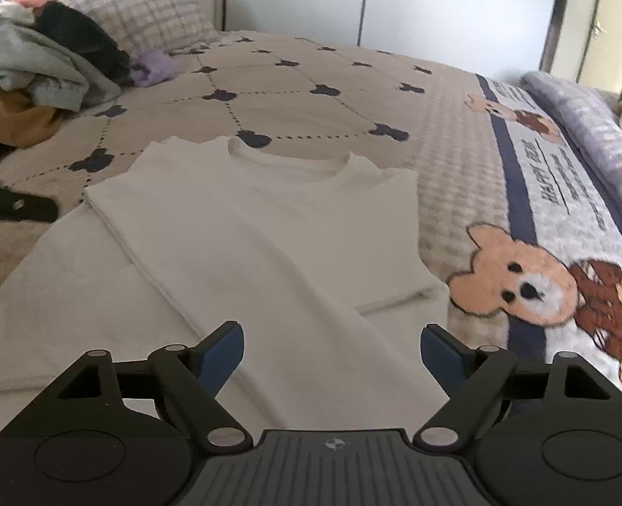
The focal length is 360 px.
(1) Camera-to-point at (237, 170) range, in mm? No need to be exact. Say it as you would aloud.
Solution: Three hundred sixty-eight millimetres
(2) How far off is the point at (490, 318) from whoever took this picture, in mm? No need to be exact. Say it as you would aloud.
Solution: Two hundred forty-eight millimetres
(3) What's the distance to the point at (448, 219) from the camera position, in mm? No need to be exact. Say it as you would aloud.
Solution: Three hundred forty-two millimetres
